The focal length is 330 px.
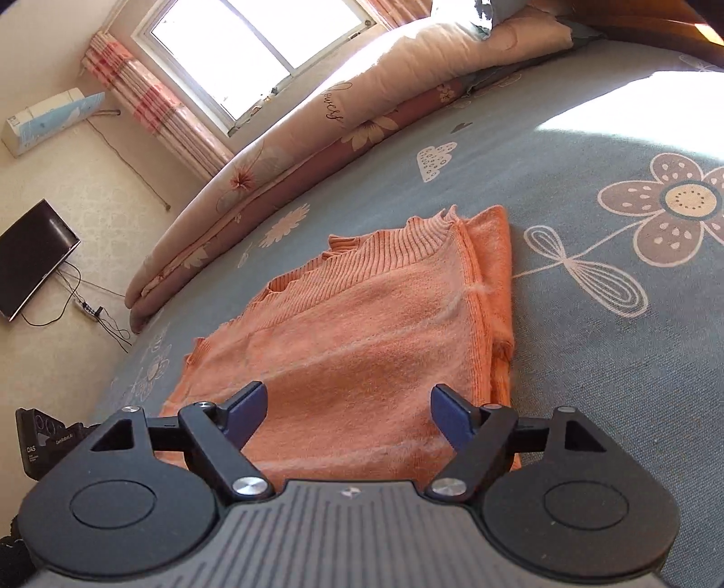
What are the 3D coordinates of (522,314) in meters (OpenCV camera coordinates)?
(0.113, 0.002, 0.201)

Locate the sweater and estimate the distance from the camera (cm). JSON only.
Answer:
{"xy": [362, 344], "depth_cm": 24.2}

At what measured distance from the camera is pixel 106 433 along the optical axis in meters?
0.07

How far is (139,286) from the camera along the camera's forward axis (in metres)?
1.29

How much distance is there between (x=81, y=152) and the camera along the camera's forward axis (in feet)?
5.86

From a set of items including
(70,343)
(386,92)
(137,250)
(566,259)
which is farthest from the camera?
(137,250)

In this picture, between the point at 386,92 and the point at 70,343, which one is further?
the point at 70,343

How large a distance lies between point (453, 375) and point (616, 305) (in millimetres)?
112

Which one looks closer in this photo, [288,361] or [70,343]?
[288,361]

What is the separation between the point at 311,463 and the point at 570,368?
0.17 m

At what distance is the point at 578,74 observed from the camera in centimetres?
36.0

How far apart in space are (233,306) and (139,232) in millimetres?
2130

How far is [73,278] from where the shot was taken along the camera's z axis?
159.4 centimetres

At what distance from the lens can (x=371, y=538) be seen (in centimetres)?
4.5

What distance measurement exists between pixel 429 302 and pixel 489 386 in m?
0.09

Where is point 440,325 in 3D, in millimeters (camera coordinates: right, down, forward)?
(56, 9, 207)

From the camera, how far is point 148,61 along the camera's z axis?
176.3 centimetres

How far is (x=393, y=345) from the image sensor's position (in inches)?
8.70
